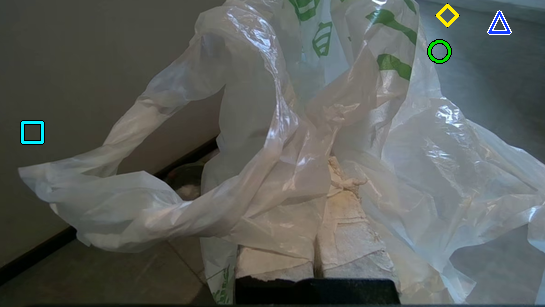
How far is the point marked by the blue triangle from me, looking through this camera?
The point marked by the blue triangle sits about 6.3 ft away.
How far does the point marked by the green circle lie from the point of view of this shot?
About 5.3 ft from the camera.
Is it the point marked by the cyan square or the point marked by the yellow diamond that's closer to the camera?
The point marked by the cyan square is in front.
